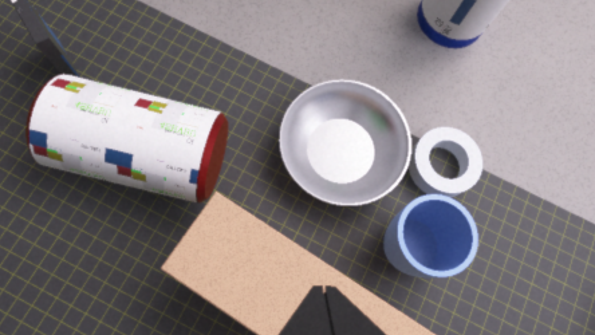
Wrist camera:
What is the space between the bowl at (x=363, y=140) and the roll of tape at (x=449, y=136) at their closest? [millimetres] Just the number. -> 8
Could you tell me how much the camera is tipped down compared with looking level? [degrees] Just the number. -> 73
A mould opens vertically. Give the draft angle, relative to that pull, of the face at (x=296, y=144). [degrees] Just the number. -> 56
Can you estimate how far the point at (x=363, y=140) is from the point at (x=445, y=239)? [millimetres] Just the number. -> 99
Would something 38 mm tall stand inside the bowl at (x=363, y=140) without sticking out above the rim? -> no
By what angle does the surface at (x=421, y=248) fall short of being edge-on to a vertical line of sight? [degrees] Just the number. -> 90
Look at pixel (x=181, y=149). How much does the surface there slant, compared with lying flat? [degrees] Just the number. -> 14
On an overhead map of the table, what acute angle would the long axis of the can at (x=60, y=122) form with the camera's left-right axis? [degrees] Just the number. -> 13
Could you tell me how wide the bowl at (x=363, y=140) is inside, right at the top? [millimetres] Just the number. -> 97
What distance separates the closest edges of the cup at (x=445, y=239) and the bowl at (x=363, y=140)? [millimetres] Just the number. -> 16
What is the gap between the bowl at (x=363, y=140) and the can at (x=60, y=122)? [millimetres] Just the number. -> 38
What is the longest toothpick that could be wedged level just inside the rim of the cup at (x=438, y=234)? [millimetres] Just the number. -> 47
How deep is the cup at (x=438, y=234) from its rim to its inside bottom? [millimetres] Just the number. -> 55
